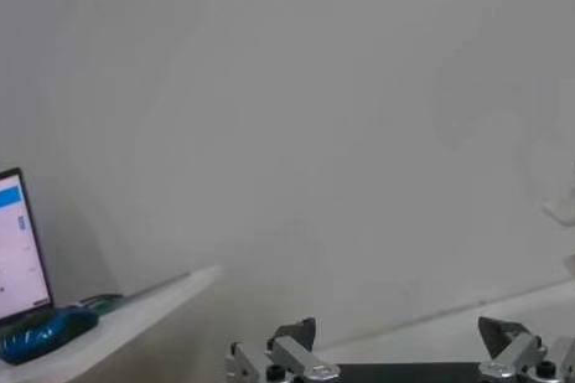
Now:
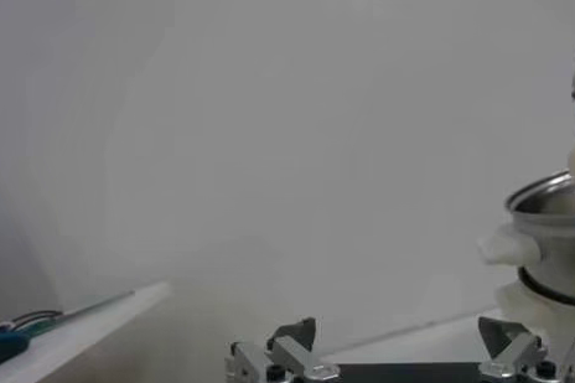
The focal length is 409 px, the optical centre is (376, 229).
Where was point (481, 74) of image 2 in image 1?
[534, 39]
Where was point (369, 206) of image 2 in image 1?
[418, 182]
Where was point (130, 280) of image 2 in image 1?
[183, 263]
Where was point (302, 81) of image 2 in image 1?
[347, 56]
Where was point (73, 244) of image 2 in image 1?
[129, 229]
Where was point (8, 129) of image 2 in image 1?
[66, 119]
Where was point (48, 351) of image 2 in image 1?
[117, 324]
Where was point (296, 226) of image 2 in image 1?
[344, 204]
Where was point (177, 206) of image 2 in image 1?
[226, 188]
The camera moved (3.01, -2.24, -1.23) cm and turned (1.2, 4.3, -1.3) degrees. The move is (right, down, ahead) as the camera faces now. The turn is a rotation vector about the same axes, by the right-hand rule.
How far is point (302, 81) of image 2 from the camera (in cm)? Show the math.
Same point in image 1: (347, 56)
Lens distortion: small
With the camera's turn undone = (347, 56) rotated by (-1.2, -4.3, 1.3) degrees = (320, 64)
Shift in x = 320 − 302 = 18 px
Pixels from centre = 320 − 376 = -56 px
Depth = (focal length × move right − pixels from centre × move ahead) / shift = (409 × 3.01 − (-56) × (-1.23)) / 18 = (1231.09 − 68.88) / 18 = 1162.21 / 18 = 64.6 cm
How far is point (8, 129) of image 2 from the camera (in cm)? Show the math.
Same point in image 1: (66, 119)
Lens distortion: too large to triangulate
Depth ≈ 65.6 cm
